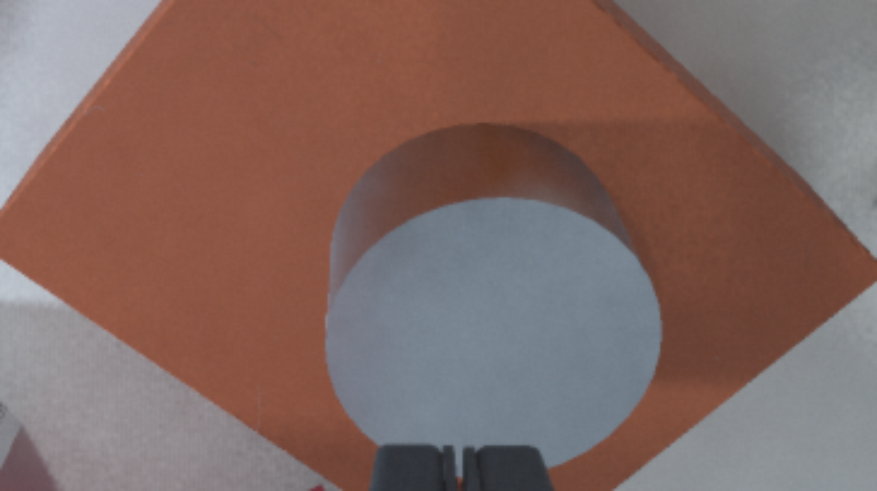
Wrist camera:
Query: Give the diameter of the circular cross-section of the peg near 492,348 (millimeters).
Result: 47
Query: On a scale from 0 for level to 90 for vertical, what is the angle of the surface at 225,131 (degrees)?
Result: 0
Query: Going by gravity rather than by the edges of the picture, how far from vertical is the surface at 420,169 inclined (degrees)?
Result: 0
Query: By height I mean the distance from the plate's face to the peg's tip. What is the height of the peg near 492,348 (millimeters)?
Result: 27
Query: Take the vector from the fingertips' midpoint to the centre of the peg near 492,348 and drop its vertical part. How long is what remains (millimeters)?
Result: 12
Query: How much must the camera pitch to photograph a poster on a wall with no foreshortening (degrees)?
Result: 61
